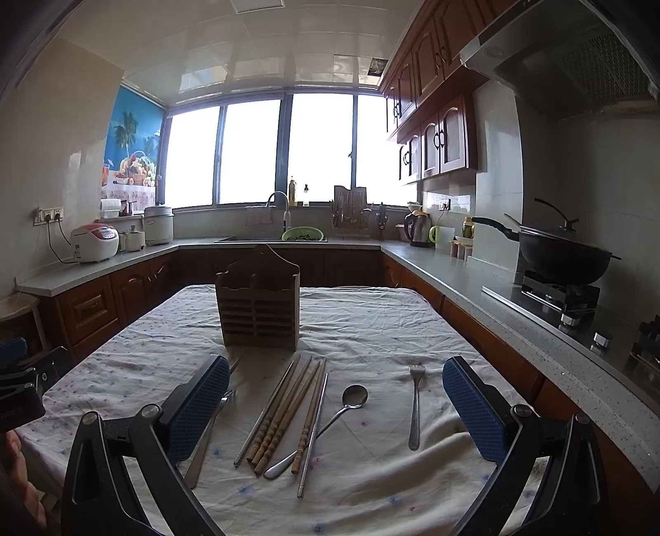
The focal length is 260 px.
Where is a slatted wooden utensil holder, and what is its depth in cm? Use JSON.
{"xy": [258, 307], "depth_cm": 42.4}
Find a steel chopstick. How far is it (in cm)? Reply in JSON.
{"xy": [312, 437], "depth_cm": 24.7}
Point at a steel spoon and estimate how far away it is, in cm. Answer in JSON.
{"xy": [330, 419], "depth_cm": 28.4}
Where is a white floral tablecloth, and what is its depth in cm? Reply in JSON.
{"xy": [371, 322], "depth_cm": 57.8}
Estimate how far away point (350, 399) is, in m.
0.313
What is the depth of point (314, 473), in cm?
20.0
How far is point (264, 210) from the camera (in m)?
2.050
